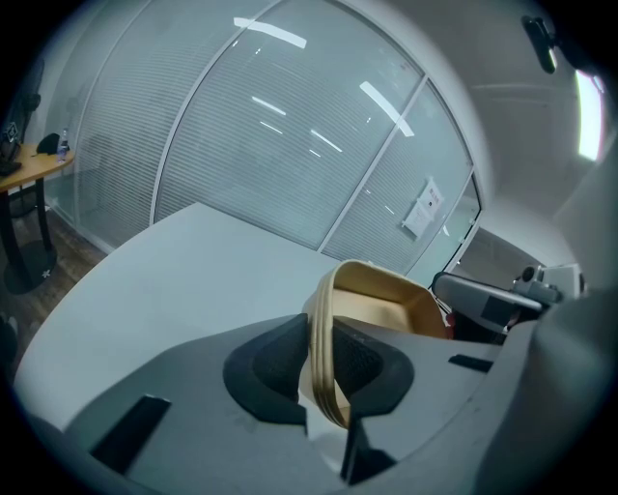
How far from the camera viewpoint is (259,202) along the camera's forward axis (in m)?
0.764

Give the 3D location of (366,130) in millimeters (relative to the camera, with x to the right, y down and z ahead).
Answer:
(325, -687, 695)

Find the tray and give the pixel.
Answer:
(386, 298)

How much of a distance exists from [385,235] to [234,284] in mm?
1093

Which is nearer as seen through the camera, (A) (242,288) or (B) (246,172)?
(A) (242,288)

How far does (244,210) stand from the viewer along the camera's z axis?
76.2 cm

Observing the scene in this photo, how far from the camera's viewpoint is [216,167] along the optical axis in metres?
0.620

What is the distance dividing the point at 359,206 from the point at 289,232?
1.614ft

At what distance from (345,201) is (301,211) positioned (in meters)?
0.281

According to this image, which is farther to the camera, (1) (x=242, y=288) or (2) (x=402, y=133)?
(2) (x=402, y=133)

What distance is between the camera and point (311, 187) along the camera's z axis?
2.609 ft

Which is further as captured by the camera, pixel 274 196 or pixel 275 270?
pixel 274 196

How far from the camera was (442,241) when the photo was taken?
133.7 cm

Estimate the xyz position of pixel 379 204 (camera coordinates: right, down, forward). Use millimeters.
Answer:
(482, -295, 947)

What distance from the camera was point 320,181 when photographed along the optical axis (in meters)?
0.790

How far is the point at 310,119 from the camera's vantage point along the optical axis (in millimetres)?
617

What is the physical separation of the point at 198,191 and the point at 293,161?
53.8 centimetres

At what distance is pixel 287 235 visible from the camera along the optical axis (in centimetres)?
89.4
